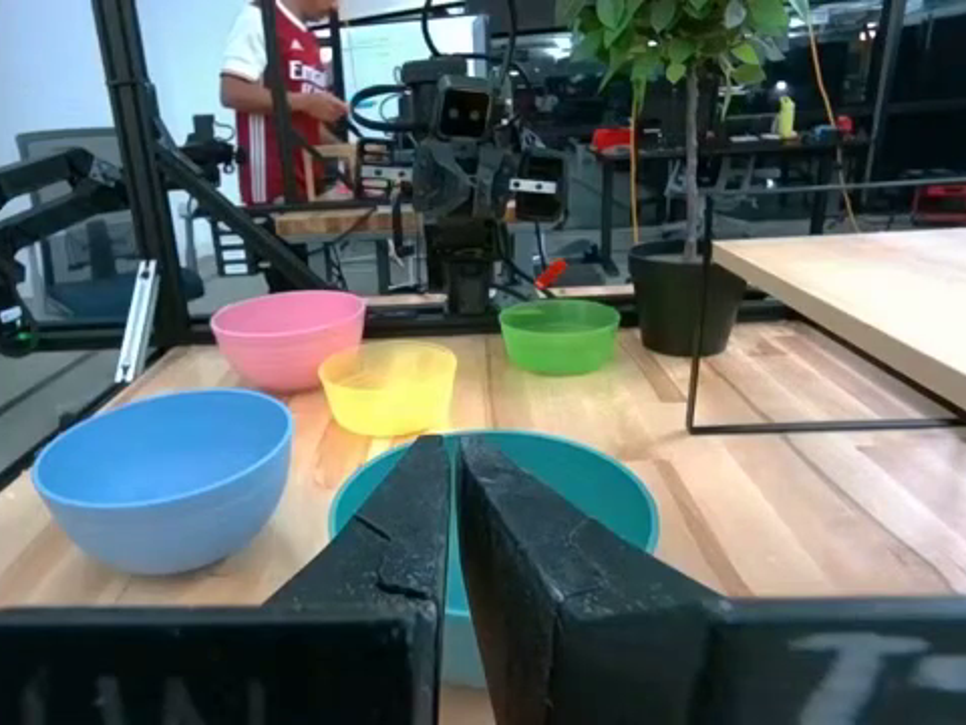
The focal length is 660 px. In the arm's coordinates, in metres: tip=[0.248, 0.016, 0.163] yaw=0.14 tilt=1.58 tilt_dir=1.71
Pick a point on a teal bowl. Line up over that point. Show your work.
Teal bowl: at (578, 484)
Where the gripper would land: below the picture
Offset right in the picture ≈ 0.075 m
Offset up in the picture ≈ 0.207 m
Picture right, in the arm's axes = (cos(yaw), sin(yaw)) = (cos(0.14), sin(0.14)) = (0.990, 0.140)
Picture up, in the arm's axes = (-sin(yaw), cos(yaw)) = (-0.140, 0.990)
Move = offset right × picture right + offset up × picture up = 0.075 × (0.990, 0.140) + 0.207 × (-0.140, 0.990) = (0.045, 0.215) m
Goal = tip + move = (0.248, 0.016) + (0.045, 0.215) = (0.293, 0.231) m
Distance to move = √(0.045² + 0.215²) = 0.220 m
Lined up before moving (within 0.02 m)? 0.220 ≥ 0.02, so no
